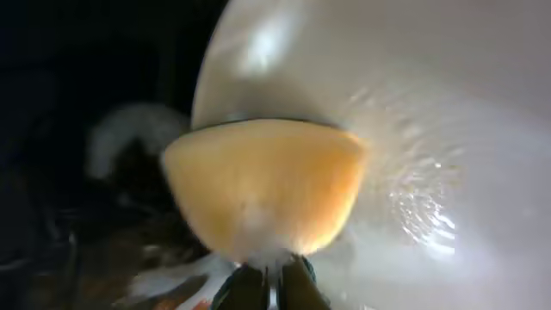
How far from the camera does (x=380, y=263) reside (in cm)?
11.7

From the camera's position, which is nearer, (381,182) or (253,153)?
(253,153)

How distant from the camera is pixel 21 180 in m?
0.09

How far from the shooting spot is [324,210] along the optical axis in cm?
8.4

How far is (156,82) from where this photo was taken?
0.09 meters

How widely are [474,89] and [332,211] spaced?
0.06 meters

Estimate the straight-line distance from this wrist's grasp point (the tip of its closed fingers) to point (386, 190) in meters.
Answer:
0.05

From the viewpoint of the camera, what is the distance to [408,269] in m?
0.12

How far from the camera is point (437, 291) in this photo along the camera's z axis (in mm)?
118

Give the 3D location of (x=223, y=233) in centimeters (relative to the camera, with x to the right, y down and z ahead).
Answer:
(-1.6, 2.3, 8.3)

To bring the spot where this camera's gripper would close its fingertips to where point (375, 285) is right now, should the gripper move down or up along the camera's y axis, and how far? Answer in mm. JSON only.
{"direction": "down", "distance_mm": 23}

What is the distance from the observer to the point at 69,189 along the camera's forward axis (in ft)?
0.29

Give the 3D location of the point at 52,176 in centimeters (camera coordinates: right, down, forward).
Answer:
(-7.1, 0.7, 8.8)

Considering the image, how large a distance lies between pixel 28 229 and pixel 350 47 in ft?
0.39

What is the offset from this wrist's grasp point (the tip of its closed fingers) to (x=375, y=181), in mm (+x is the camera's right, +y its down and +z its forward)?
(38, -24, 9)

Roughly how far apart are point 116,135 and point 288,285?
70mm

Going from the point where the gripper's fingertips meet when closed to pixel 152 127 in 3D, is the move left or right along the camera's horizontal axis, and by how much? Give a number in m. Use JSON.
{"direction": "left", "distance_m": 0.041}

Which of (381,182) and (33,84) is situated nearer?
(33,84)

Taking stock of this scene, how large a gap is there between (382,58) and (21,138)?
11.3 cm

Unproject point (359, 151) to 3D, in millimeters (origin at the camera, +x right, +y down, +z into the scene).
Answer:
(28, -1, 95)

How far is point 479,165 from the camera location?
3.87 inches

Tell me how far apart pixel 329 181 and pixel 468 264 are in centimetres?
7.6

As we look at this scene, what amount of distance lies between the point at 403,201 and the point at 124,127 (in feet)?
0.34

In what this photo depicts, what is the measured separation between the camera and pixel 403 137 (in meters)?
0.10
